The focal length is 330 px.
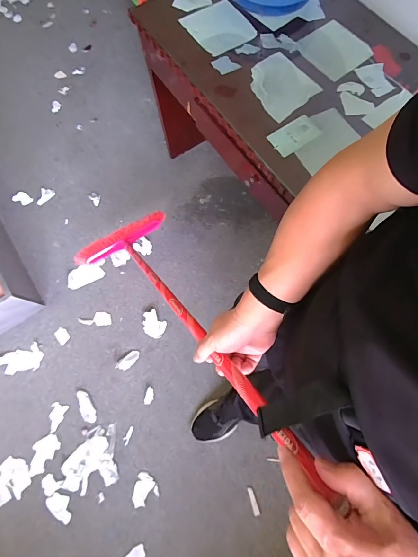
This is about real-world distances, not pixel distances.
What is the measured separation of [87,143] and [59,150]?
0.438ft

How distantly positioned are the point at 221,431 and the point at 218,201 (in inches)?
35.50

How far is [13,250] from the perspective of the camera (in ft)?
4.70

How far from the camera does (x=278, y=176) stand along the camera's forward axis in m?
0.67

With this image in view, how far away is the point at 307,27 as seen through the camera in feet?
2.66

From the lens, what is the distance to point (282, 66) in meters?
0.75

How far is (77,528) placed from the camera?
124.8 centimetres

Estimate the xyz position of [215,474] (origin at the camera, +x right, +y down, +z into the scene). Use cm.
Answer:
(3.0, 63.9, 127.3)

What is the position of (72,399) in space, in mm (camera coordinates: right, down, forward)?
(-490, 412, 1341)

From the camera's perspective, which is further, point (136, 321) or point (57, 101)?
point (57, 101)

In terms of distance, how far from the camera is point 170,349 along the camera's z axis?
4.490ft

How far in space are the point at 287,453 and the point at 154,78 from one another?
1.15m

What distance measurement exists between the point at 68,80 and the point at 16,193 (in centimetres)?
71.6

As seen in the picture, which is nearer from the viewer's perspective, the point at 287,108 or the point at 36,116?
the point at 287,108

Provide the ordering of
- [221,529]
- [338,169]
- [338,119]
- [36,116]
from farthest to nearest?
[36,116]
[221,529]
[338,119]
[338,169]

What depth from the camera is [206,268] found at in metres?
1.41

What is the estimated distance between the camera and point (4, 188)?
59.43 inches

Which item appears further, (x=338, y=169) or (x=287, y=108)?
(x=287, y=108)

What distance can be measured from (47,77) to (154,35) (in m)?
1.25

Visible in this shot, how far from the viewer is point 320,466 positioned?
0.36m

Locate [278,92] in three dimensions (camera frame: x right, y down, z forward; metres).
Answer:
(0.174, -0.468, 0.732)

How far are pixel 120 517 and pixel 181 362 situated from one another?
1.587 feet

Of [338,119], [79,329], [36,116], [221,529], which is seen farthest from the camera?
[36,116]
